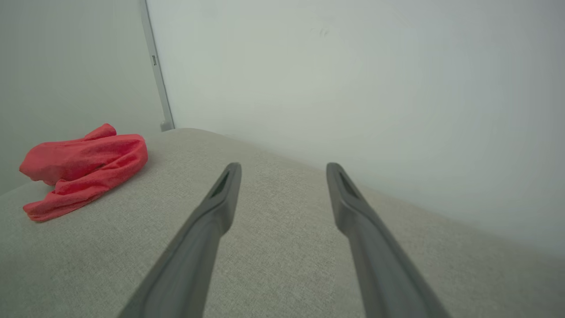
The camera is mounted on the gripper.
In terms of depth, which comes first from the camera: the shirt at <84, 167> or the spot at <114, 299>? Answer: The spot at <114, 299>.
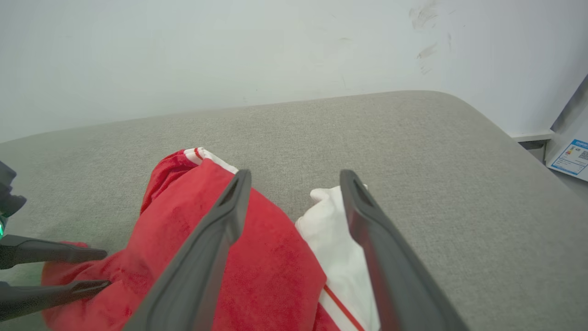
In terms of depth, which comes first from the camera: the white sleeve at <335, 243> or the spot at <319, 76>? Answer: The white sleeve at <335, 243>.
